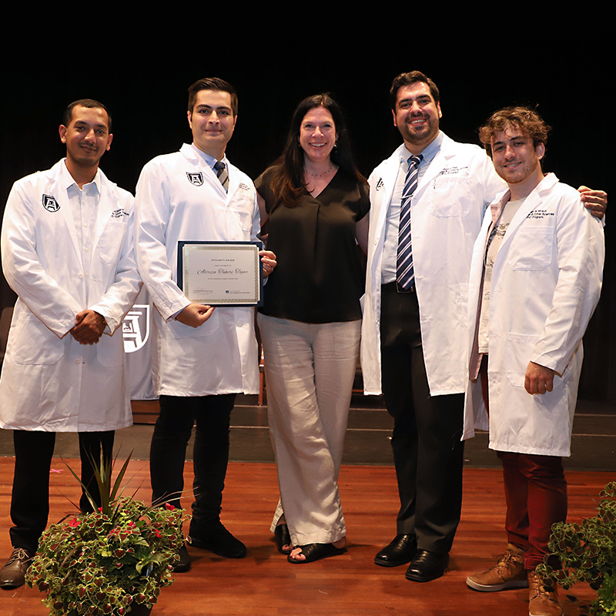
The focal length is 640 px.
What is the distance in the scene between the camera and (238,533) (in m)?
2.64

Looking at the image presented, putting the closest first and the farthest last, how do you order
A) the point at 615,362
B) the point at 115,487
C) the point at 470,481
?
the point at 115,487, the point at 470,481, the point at 615,362

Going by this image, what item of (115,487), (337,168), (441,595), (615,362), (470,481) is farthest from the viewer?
(615,362)

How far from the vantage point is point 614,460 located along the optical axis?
4145 millimetres

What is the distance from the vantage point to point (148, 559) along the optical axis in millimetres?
1636

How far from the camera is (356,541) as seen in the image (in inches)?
101

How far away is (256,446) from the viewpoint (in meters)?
4.35

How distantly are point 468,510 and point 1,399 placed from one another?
2111 millimetres

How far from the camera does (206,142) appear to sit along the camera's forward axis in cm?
240

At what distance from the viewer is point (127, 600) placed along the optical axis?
5.15 feet

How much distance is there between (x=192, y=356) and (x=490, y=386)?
104cm

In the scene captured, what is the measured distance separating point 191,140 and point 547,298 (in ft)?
18.5

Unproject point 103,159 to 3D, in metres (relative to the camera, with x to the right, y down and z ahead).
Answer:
(-2.22, -1.61, 6.90)

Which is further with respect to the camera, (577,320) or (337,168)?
(337,168)

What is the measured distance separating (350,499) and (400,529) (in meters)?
0.77

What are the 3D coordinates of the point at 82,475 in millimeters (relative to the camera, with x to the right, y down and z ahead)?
(-809, 602, 2283)

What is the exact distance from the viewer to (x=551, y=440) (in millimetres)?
1964

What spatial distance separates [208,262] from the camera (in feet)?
7.43

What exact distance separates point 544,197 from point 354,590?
1431 mm

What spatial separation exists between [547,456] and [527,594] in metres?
0.48

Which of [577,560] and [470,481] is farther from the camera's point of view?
[470,481]

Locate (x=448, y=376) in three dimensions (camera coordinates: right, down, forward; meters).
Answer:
(0.49, 0.24, 2.24)

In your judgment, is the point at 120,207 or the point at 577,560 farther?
the point at 120,207
